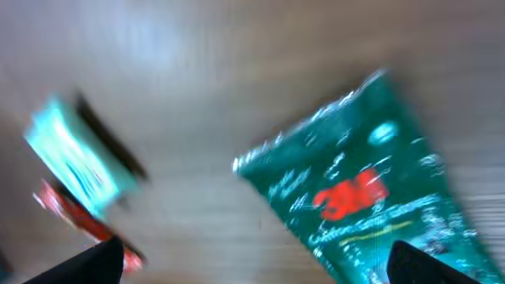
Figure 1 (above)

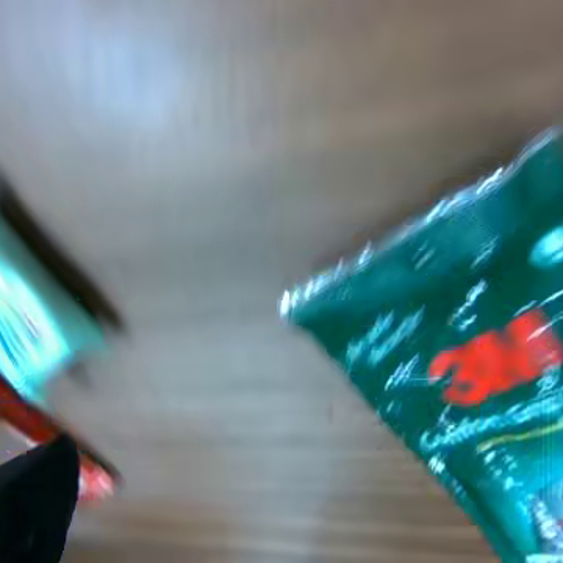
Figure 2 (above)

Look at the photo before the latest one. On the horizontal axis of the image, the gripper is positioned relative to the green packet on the left.
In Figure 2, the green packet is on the right.
